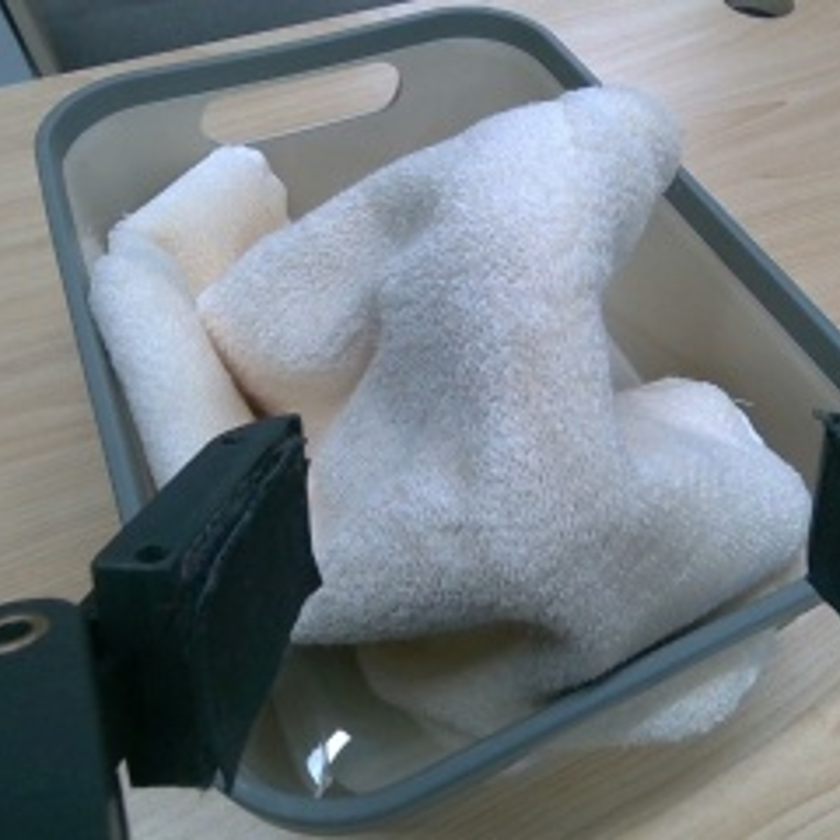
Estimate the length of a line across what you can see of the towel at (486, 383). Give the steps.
True size ≈ 12.7 cm
Endpoints: (406, 159), (590, 676)
Apparent size = √((590 - 406)² + (676 - 159)²) = 549 px
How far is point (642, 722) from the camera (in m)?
0.174
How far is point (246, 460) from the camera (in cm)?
8.7
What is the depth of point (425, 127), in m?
0.337
